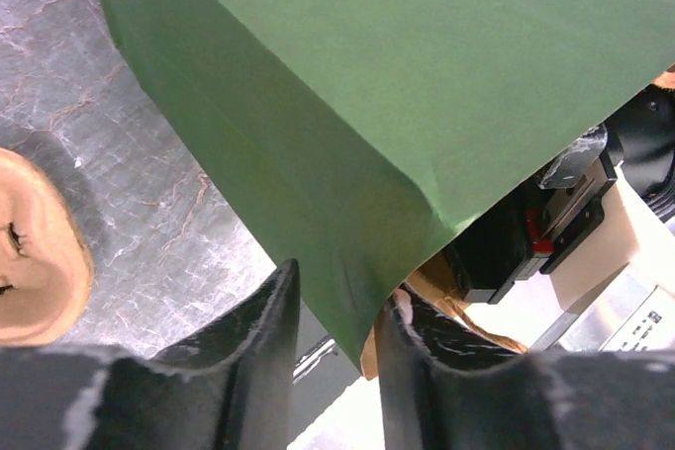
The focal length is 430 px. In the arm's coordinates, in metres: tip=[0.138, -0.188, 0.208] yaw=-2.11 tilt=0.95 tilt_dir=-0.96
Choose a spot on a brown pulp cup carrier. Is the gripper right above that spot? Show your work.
Brown pulp cup carrier: pixel (2, 257)
Going straight down, the gripper lands at: (334, 267)
Offset right in the picture ≈ -0.117 m
Offset up in the picture ≈ -0.008 m, ignoring height (the point only appears above the landing spot because of the viewpoint)
Picture right, in the arm's axes = (cos(yaw), sin(yaw)) = (cos(-2.11), sin(-2.11)) = (-0.513, -0.858)
Picture up, in the arm's axes = (-sin(yaw), cos(yaw)) = (0.858, -0.513)
Move = offset right · picture right + offset up · picture up = -0.117 · (-0.513, -0.858) + (-0.008) · (0.858, -0.513) = (0.053, 0.104) m
Goal = tip + move = (0.138, -0.188) + (0.053, 0.104) = (0.191, -0.084) m
Distance to move = √(0.053² + 0.104²) = 0.117 m
Lined up (within 0.02 m)? 0.117 ≥ 0.02, so no
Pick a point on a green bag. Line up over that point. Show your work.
Green bag: pixel (369, 98)
Going straight down, the gripper lands at: (334, 267)
Offset right in the picture ≈ -0.013 m, ignoring height (the point only appears right of the landing spot because of the viewpoint)
Offset up in the picture ≈ 0.048 m
Picture right, in the arm's axes = (cos(yaw), sin(yaw)) = (cos(-2.11), sin(-2.11)) = (-0.513, -0.858)
Picture up, in the arm's axes = (-sin(yaw), cos(yaw)) = (0.858, -0.513)
Move = offset right · picture right + offset up · picture up = -0.013 · (-0.513, -0.858) + 0.048 · (0.858, -0.513) = (0.048, -0.013) m
Goal = tip + move = (0.138, -0.188) + (0.048, -0.013) = (0.186, -0.201) m
Distance to move = √(0.048² + (-0.013)²) = 0.050 m
Lined up before moving (within 0.02 m)? 0.050 ≥ 0.02, so no
